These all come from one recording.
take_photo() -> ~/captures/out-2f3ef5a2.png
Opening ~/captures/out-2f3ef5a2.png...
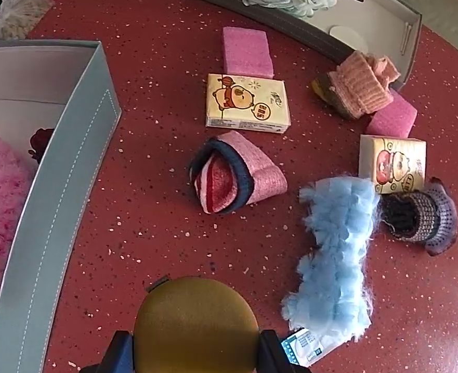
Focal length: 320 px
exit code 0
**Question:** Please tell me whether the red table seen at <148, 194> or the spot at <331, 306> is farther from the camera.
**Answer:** The red table seen at <148, 194>

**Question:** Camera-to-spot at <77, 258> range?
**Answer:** ~24.5 cm

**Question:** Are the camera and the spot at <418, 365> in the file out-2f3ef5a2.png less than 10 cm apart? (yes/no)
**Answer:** No

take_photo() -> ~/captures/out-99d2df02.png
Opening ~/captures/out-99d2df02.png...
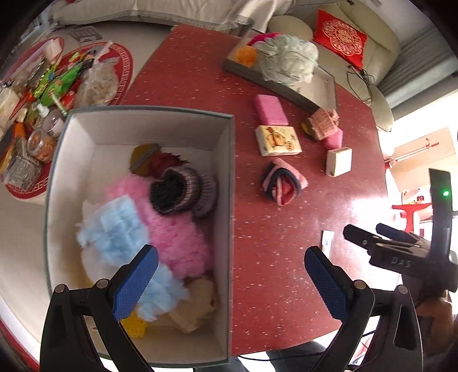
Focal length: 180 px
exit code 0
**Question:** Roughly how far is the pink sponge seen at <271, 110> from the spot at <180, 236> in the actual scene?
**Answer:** ~27.3 cm

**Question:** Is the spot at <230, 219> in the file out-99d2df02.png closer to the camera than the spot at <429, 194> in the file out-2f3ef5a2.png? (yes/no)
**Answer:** Yes

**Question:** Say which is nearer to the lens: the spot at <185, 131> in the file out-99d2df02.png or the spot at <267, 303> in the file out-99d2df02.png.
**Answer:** The spot at <185, 131> in the file out-99d2df02.png

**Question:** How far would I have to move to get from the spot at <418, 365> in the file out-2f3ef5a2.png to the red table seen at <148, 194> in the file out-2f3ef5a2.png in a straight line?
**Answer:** ~31.8 cm

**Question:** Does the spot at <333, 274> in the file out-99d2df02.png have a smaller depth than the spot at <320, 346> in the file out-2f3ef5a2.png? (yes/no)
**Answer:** Yes

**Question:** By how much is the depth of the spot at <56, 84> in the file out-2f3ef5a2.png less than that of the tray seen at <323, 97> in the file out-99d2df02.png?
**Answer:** 13.8 cm

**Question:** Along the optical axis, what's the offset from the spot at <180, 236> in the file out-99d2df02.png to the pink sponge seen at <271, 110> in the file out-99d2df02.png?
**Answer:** ~12.4 cm

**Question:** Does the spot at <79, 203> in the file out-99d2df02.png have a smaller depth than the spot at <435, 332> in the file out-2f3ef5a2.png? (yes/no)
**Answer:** Yes

